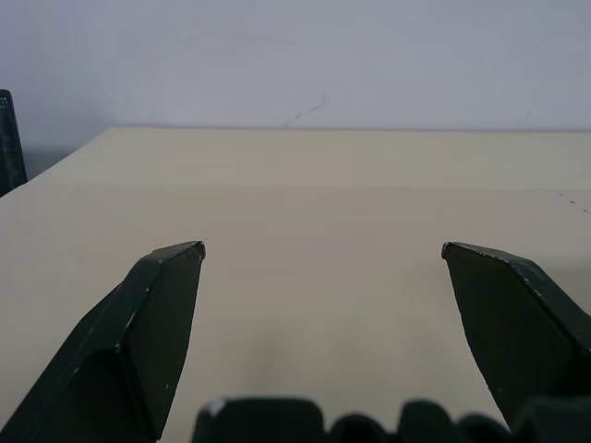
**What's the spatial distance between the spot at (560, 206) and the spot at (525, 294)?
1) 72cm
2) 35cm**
2) 35cm

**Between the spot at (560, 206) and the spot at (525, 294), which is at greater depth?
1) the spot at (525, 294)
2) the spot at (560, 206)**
2) the spot at (560, 206)

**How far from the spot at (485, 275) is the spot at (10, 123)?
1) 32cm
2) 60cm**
2) 60cm

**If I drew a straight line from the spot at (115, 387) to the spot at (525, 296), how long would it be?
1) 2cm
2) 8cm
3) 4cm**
2) 8cm

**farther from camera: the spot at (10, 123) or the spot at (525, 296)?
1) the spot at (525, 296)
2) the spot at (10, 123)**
2) the spot at (10, 123)

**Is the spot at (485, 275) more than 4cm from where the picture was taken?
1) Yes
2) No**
1) Yes

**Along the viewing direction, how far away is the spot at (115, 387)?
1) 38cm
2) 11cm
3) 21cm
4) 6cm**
4) 6cm

